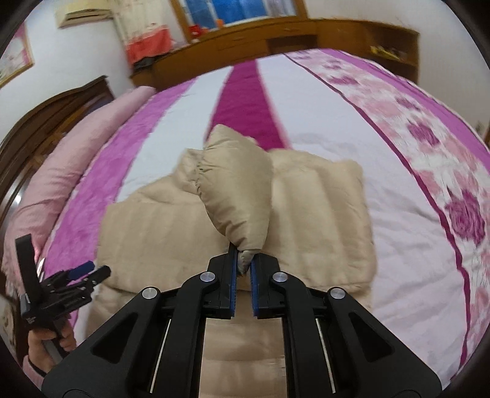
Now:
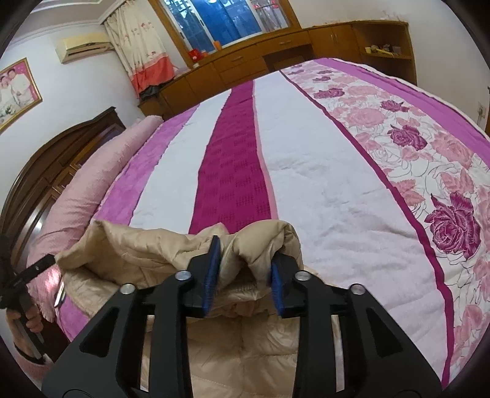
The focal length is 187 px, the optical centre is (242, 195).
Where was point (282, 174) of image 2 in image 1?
[307, 148]
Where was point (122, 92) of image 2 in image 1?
[115, 61]
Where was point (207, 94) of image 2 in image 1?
[203, 70]
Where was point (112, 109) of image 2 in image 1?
[103, 77]
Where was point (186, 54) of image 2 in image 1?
[186, 29]
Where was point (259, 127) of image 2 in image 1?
[273, 101]
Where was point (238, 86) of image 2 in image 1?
[239, 64]
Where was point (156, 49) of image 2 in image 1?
[156, 20]
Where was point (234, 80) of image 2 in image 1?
[233, 59]
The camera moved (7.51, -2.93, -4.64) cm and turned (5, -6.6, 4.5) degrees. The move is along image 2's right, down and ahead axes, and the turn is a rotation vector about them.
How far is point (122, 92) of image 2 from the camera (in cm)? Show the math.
Match in image 1: (115, 61)
Lens distortion: too large to triangulate
Estimated depth ≈ 172.3 cm
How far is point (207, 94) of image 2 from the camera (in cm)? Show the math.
Match in image 1: (203, 70)
Lens distortion: too large to triangulate
Estimated depth ≈ 192.3 cm
